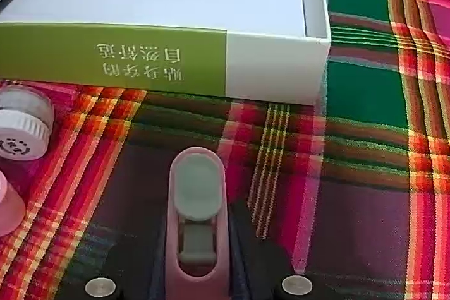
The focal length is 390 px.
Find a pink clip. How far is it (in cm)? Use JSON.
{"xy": [203, 287], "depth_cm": 9.8}
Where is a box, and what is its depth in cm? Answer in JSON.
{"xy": [151, 39], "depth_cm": 14.1}
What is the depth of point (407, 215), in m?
0.12
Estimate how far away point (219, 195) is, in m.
0.11
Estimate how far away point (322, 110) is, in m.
0.15
